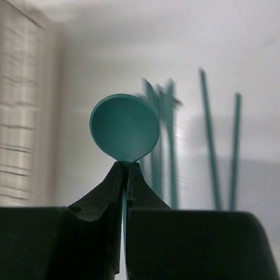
Q1. What distance separates the dark teal plastic spoon located at (x=124, y=127) from the camera?
A1. 136 millimetres

Q2. Depth to the spot at pixel (x=162, y=142), please.
A2. 266 millimetres

Q3. How far into the scene is the spot at pixel (x=83, y=96), counting from the camera?
A3. 308 millimetres

Q4. Which has the larger depth value, the spot at pixel (x=44, y=103) or the spot at pixel (x=6, y=24)?
A4. The spot at pixel (x=44, y=103)

